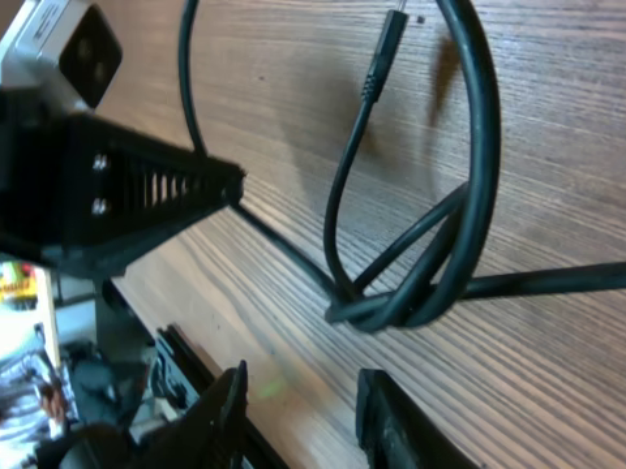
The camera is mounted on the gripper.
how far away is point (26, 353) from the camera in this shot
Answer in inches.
That's 89.7 inches.
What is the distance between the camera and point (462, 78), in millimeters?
192 millimeters, roughly.
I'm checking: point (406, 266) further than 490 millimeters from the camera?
no
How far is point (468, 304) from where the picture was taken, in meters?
Around 0.210 meters.
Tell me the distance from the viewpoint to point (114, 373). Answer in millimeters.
Looks like 2158 millimeters.
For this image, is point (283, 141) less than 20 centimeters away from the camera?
no
